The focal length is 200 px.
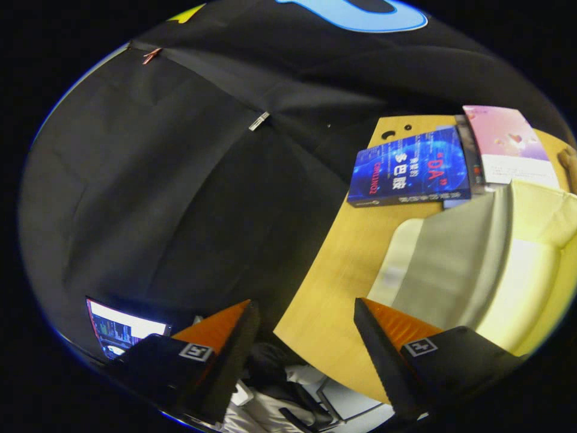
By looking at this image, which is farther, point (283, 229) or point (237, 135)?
point (283, 229)

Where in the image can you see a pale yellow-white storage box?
(524, 264)

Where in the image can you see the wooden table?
[337,270]

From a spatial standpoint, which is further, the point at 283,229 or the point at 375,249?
the point at 283,229

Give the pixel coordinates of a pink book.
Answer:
[509, 144]

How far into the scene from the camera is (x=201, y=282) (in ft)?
2.264

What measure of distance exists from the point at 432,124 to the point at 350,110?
32.4 cm

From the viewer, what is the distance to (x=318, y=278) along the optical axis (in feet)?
1.444

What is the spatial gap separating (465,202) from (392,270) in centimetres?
20.0

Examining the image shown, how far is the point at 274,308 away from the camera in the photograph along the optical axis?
35.08 inches

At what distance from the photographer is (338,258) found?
0.429 meters

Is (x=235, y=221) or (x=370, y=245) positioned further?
(x=235, y=221)

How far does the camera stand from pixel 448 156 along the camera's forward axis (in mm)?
259

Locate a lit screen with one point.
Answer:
(125, 331)

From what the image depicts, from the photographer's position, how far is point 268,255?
0.837 meters

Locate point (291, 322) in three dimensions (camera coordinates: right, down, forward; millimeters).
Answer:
(1, 298, 423)

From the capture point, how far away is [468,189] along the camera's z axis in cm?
21.5

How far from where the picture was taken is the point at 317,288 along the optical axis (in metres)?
0.427

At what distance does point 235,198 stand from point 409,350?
736mm

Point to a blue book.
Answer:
(409, 168)

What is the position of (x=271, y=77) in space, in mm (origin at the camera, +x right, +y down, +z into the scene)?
(-79, -600, 564)

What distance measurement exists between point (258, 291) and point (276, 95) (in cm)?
95.8
